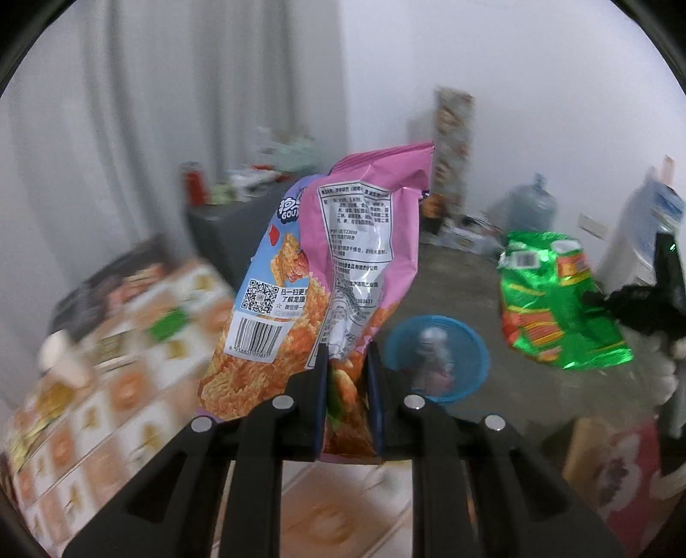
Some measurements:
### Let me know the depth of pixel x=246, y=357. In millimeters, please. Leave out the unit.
130

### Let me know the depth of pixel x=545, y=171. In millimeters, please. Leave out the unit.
1001

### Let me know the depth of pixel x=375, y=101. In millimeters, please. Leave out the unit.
1051

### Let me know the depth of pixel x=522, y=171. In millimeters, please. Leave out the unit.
1083

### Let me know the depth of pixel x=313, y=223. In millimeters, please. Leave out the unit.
126

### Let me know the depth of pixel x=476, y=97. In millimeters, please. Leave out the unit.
980

